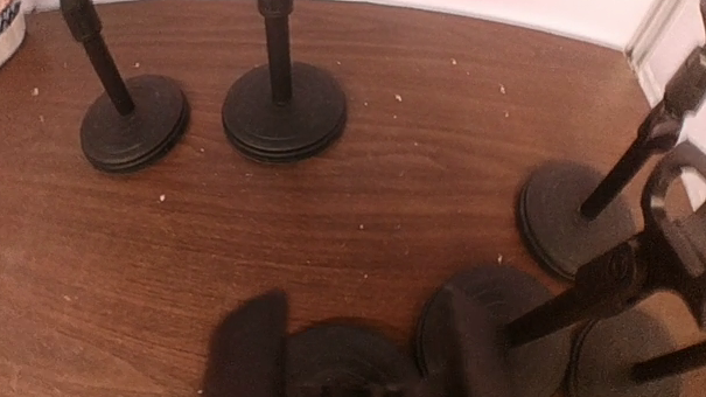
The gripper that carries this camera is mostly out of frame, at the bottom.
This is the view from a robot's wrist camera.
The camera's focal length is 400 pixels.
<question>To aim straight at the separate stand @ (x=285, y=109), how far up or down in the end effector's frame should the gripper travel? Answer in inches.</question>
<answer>0.4 up</answer>
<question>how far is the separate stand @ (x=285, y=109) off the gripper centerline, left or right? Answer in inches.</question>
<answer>3.1 left</answer>
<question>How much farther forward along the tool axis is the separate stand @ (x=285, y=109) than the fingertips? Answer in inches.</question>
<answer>9.9</answer>
